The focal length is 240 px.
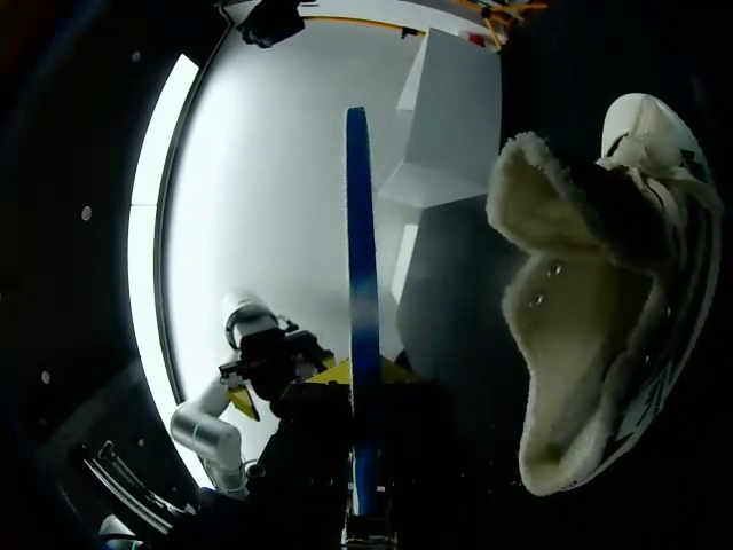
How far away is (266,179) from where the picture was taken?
146.5 cm

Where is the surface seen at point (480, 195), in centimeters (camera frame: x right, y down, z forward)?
(18.3, -12.2, 34.6)

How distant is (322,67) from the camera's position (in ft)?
4.243

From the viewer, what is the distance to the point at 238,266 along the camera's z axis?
1.581 meters

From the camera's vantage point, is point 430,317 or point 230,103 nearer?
point 430,317

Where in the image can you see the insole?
(357,288)

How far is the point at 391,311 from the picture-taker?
1.704 m

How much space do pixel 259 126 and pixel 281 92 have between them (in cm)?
31.1

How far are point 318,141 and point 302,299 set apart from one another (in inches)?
42.97

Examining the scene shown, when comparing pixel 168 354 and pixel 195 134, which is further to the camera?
pixel 168 354

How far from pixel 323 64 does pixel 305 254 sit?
1.455 metres

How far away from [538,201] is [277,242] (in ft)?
5.374

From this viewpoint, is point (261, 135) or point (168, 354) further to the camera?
point (168, 354)

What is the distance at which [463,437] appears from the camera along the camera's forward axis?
241 mm

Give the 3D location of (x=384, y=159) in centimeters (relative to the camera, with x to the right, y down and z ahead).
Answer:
(11.6, -73.0, 146.9)

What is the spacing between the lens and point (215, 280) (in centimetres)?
159.4

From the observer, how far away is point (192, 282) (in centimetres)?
158.9

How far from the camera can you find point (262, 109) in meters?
1.348
